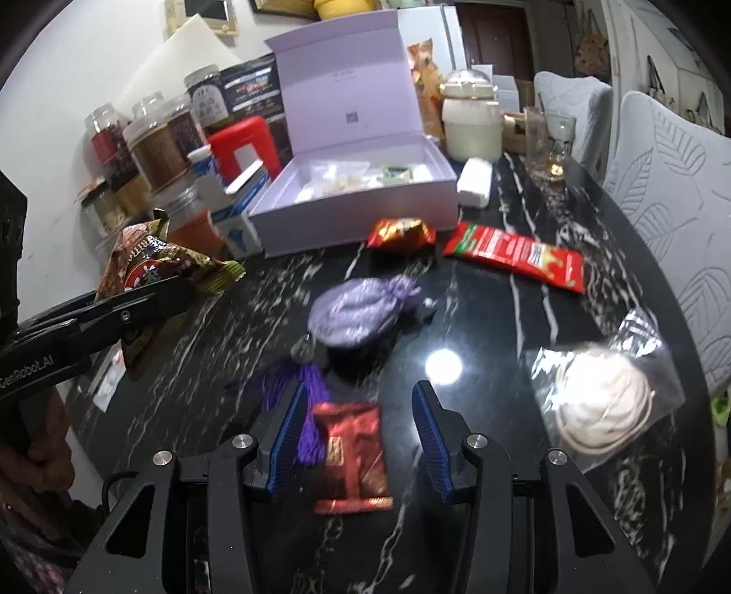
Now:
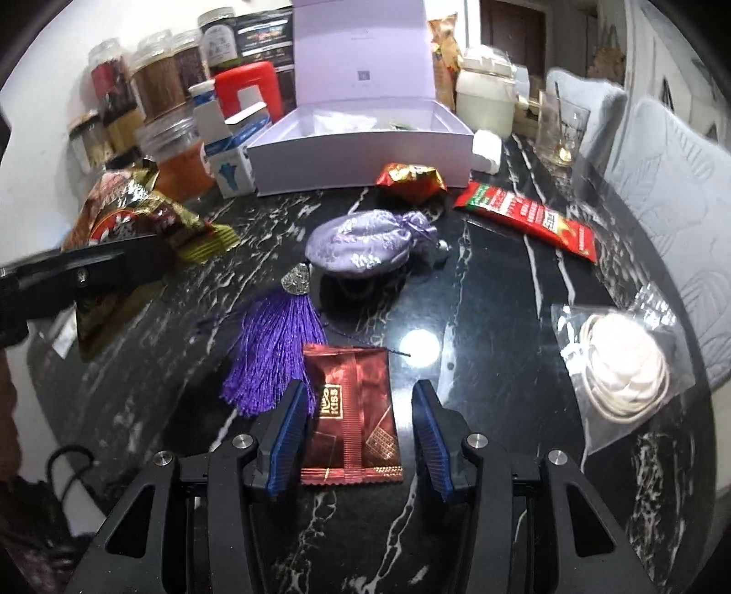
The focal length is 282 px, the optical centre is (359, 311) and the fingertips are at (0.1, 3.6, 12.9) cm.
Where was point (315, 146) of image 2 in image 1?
[311, 211]
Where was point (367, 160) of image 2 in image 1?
[360, 217]
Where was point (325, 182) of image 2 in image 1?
[325, 240]
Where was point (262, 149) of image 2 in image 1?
[264, 216]
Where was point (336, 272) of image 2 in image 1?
[332, 346]
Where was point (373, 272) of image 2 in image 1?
[363, 343]
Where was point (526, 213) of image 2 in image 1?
[512, 251]
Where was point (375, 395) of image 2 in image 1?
[369, 444]
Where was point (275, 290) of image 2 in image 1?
[287, 358]
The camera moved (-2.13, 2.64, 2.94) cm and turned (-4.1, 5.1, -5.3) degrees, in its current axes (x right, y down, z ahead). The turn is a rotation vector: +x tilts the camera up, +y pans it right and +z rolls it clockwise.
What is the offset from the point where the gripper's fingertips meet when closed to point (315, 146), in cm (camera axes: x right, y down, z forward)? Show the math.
Same point in image 1: (311, 211)
Lens distortion: too large to triangulate
Depth by eye: about 22.9 cm
Right of the camera: about -4.1 cm
Down from the camera: about -15.4 cm
Offset = (right, down, depth) - fingertips = (-4.1, -15.4, 22.9) - (0.1, 3.6, 12.9) = (-4.2, -19.0, 10.0) cm
Would closing now pinch that exact spot? no
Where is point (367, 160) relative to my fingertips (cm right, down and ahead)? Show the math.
Same point in image 1: (360, 217)
Lens distortion: too large to triangulate
Depth by eye: about 23.9 cm
Right of the camera: about 0.8 cm
Down from the camera: about -14.3 cm
Offset = (right, down, depth) - fingertips = (0.8, -14.3, 23.9) - (0.1, 3.6, 12.9) = (0.7, -17.9, 11.0) cm
Would closing now pinch that exact spot? no
